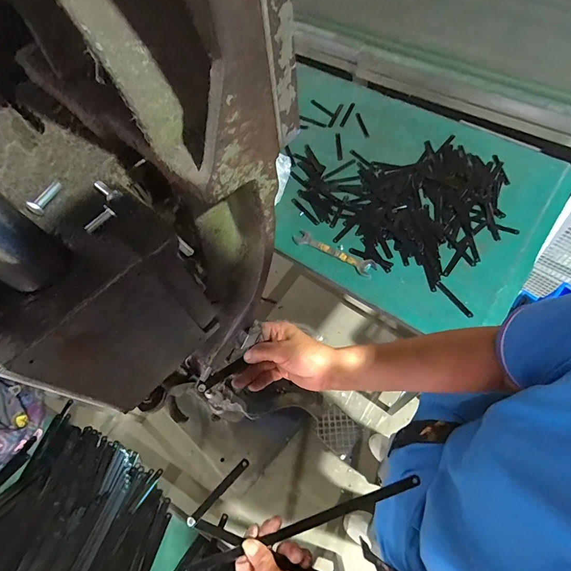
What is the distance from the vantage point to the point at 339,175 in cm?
91.3

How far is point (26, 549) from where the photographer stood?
631 millimetres

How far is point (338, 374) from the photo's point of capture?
406mm

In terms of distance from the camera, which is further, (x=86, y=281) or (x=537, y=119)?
(x=537, y=119)

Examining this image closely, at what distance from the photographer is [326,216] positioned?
0.854 m

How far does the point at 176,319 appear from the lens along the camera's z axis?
0.245 meters

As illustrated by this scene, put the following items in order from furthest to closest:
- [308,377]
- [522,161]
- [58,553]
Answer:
[522,161] → [58,553] → [308,377]

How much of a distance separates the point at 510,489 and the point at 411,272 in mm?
544

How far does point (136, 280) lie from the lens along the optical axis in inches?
7.62

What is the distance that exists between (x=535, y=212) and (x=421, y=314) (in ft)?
1.272

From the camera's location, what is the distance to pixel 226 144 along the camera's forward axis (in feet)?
0.586

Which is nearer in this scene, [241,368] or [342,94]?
[241,368]

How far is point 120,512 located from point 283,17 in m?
0.782

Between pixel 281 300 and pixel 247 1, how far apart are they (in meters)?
1.579

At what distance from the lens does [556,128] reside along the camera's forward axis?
0.931 metres

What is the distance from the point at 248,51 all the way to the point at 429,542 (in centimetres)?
41.0

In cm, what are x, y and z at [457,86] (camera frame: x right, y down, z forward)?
(50.6, -57.8, 103.7)

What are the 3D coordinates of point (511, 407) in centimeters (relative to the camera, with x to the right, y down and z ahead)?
(19.2, 10.4, 27.8)

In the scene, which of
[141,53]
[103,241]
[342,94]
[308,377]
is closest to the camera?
[141,53]

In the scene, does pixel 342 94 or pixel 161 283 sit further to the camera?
pixel 342 94

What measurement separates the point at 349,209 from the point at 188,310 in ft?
2.198

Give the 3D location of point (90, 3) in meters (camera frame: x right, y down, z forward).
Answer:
(-0.081, -0.118, 0.160)

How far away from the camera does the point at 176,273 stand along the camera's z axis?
21.6cm
